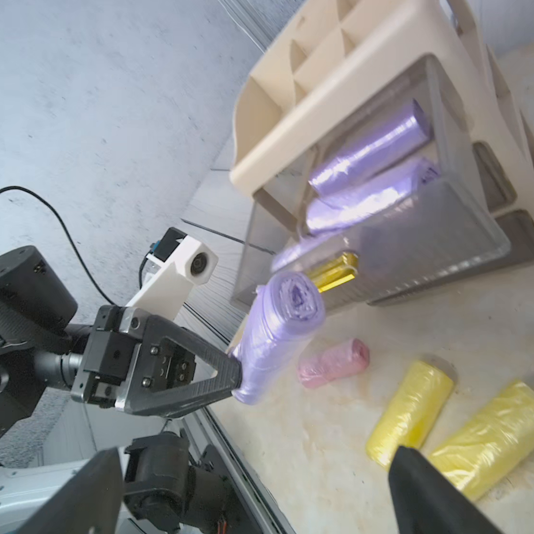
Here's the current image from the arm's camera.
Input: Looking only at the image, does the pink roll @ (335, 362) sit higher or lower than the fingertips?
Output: In the image, the pink roll @ (335, 362) appears higher than the fingertips.
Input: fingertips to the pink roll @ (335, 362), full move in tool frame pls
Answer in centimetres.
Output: Go 9.1 centimetres to the right, 18.1 centimetres down and 24.5 centimetres forward.
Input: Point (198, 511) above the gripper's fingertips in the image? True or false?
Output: False.
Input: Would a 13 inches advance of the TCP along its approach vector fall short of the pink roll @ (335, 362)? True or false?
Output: false
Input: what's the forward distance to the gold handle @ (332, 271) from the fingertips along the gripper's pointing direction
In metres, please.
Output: 0.128 metres more.
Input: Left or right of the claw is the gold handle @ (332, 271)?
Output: Confirmed: right.
